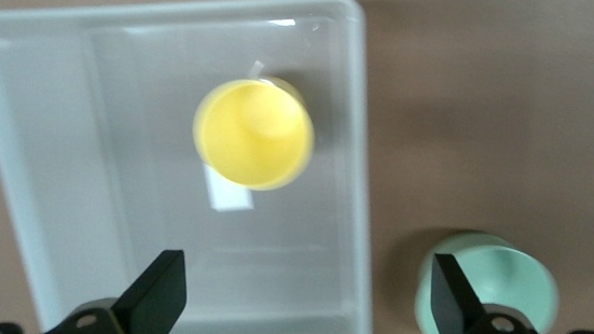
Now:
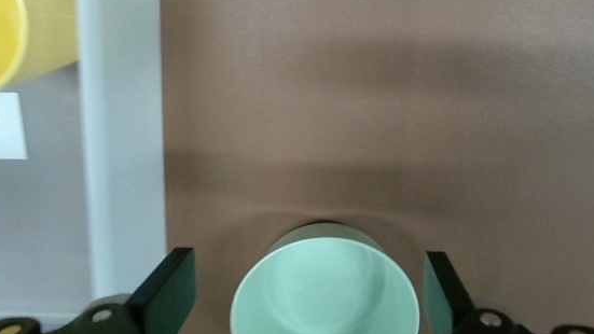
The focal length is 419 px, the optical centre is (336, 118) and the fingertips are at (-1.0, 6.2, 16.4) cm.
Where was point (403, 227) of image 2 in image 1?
[528, 230]
